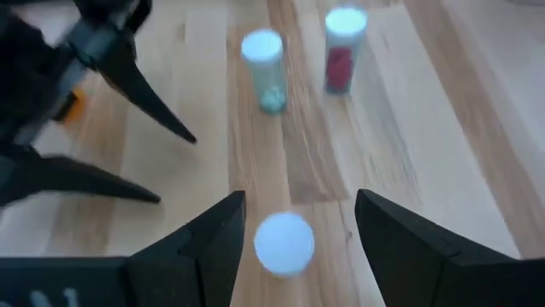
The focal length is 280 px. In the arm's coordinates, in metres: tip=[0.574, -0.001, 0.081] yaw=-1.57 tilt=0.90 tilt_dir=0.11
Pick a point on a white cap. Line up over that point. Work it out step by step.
White cap: pixel (283, 243)
Going straight down, the gripper lands at: (304, 216)
Offset right in the picture ≈ -0.010 m
Offset up in the picture ≈ -0.011 m
Picture right, in the arm's axes = (cos(yaw), sin(yaw)) = (cos(-1.57), sin(-1.57)) = (0.001, -1.000)
Picture up, in the arm's axes = (-sin(yaw), cos(yaw)) = (1.000, 0.001)
Move = offset right × picture right + offset up × picture up = -0.010 × (0.001, -1.000) + (-0.011) × (1.000, 0.001) = (-0.011, 0.010) m
Goal = tip + move = (0.574, -0.001) + (-0.011, 0.010) = (0.563, 0.009) m
Length of the move = √((-0.011)² + 0.010²) = 0.015 m
Lined up already (within 0.02 m)? 0.015 < 0.02, so yes
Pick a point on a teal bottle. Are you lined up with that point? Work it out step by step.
Teal bottle: pixel (265, 70)
Going straight down, the gripper lands at: (304, 216)
Offset right in the picture ≈ -0.021 m
Offset up in the picture ≈ 0.100 m
Picture right, in the arm's axes = (cos(yaw), sin(yaw)) = (cos(-1.57), sin(-1.57)) = (0.001, -1.000)
Picture up, in the arm's axes = (-sin(yaw), cos(yaw)) = (1.000, 0.001)
Move = offset right × picture right + offset up × picture up = -0.021 × (0.001, -1.000) + 0.100 × (1.000, 0.001) = (0.100, 0.021) m
Goal = tip + move = (0.574, -0.001) + (0.100, 0.021) = (0.674, 0.020) m
Length of the move = √(0.100² + 0.021²) = 0.102 m
Lined up (within 0.02 m)? 0.102 ≥ 0.02, so no
